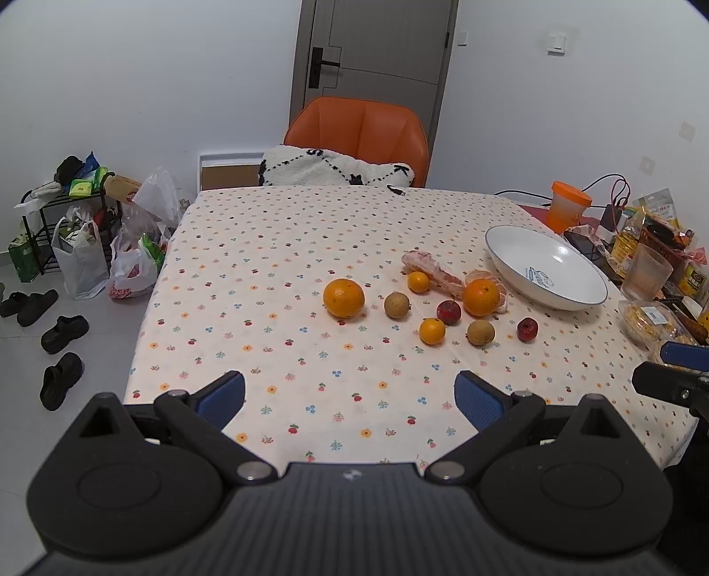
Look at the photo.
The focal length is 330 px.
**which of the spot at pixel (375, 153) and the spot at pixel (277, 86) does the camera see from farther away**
spot at pixel (277, 86)

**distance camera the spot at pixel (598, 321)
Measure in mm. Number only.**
373

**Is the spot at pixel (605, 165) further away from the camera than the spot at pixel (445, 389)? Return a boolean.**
True

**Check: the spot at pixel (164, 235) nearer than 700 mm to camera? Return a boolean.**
False

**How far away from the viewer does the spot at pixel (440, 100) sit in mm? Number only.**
1681

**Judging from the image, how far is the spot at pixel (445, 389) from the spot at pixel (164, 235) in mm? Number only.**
1563

